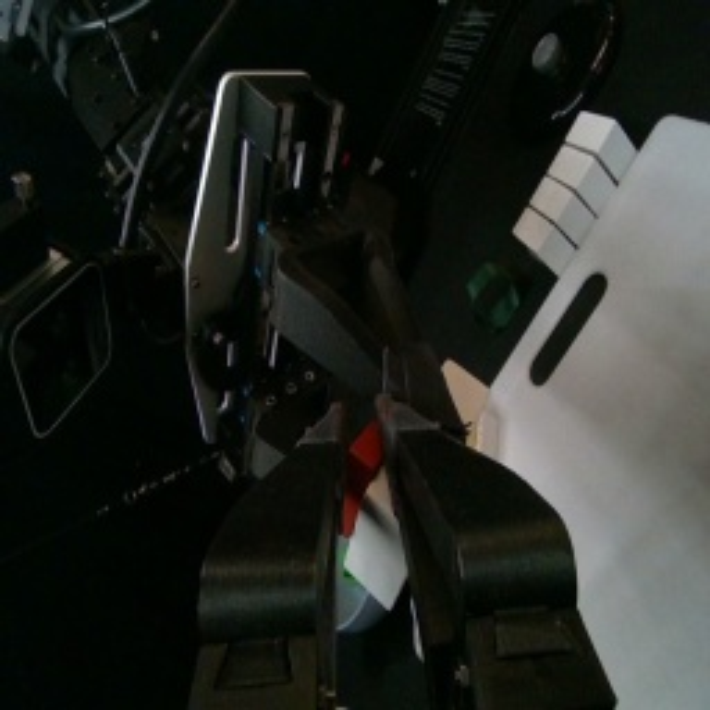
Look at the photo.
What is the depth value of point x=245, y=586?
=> 7.1 centimeters
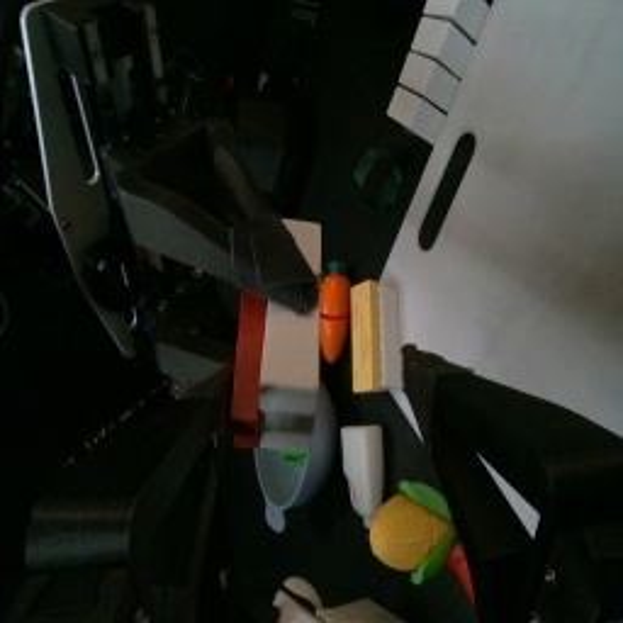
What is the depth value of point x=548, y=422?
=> 8.4 centimeters
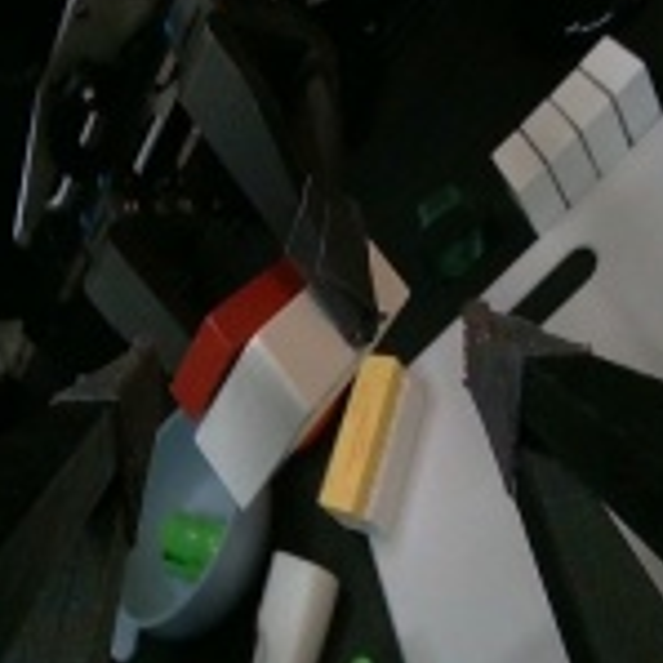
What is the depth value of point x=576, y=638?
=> 11.4 centimeters
